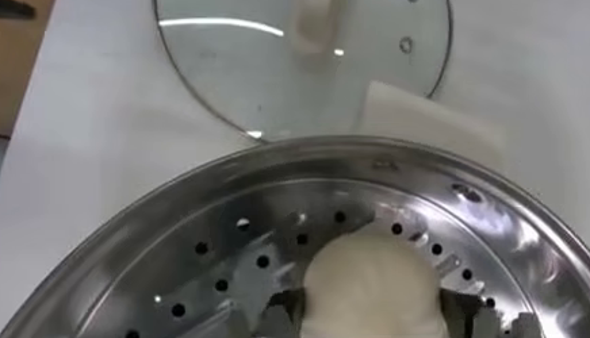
Depth reading at point <191, 100>?
412 millimeters
I need to know which of point <191, 137> and point <468, 130> is farther from the camera.
point <191, 137>
Distance of point <38, 306> from the lens?
196 millimeters
